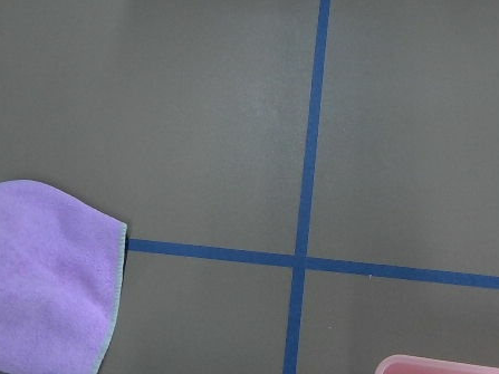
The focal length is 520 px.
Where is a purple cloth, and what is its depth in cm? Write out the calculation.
Location: (30, 268)
Opposite edges: (3, 370), (55, 189)
Apparent size = √((55 - 3)² + (370 - 189)²) = 188 px
Real size ≈ 14.4 cm
Depth = focal length × real size / apparent size = 520 × 14.4 / 188 = 39.8 cm
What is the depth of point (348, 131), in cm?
45.8
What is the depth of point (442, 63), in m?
0.48
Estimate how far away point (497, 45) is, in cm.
48.6
